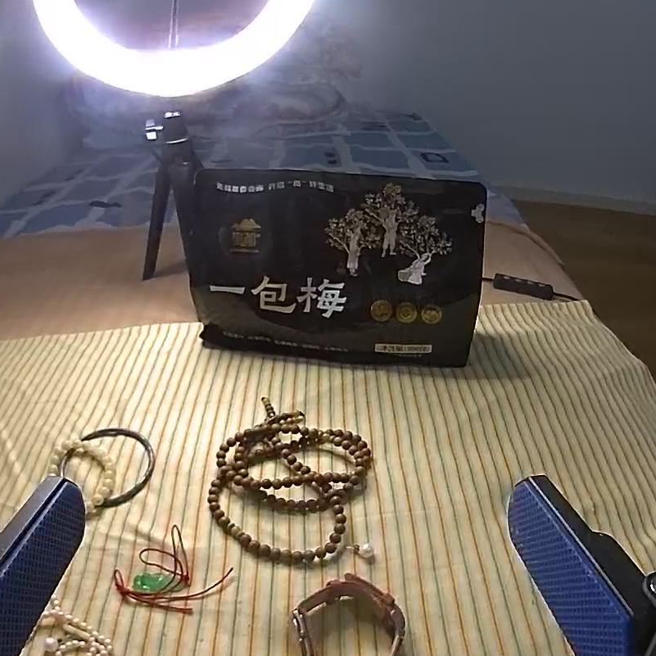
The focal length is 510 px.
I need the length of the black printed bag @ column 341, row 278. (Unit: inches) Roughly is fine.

9 in

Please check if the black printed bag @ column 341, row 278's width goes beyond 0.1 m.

yes

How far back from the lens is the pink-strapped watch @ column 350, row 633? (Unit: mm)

230 mm

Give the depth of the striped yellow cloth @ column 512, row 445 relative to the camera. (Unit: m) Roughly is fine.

0.33 m

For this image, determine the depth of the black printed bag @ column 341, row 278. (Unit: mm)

397 mm

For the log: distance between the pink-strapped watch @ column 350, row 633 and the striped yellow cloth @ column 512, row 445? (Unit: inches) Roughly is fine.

7 in

